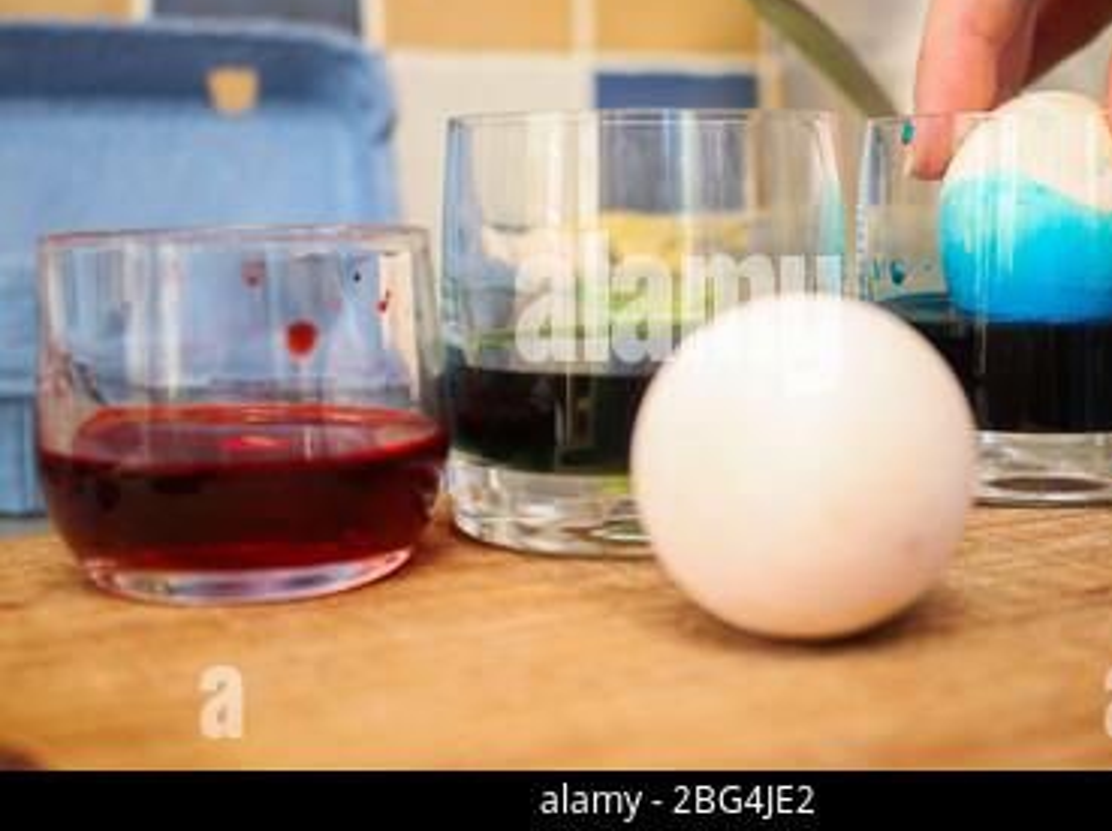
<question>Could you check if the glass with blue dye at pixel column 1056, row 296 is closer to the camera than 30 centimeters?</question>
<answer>no</answer>
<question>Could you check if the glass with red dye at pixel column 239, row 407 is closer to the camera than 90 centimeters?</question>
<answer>yes</answer>
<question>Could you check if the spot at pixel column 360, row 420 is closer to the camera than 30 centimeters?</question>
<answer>no</answer>
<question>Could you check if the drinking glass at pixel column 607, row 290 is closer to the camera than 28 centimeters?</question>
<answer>no</answer>
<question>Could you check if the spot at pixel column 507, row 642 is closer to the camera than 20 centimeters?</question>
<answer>no</answer>
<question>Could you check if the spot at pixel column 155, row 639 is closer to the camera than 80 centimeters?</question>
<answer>yes</answer>
